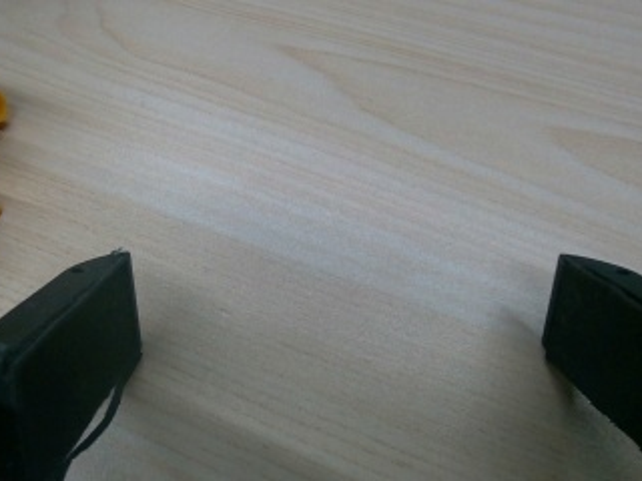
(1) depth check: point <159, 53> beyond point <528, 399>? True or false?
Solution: true
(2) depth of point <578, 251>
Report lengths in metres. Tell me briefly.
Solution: Close to 0.111 m.
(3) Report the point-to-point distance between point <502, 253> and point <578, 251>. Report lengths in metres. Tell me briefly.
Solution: Approximately 0.019 m.
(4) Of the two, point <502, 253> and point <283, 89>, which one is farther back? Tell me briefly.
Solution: Point <283, 89>.
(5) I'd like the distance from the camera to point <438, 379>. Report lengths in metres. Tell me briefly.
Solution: 0.095 m or so.
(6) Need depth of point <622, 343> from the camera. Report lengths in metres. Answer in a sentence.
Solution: Its depth is about 0.069 m.
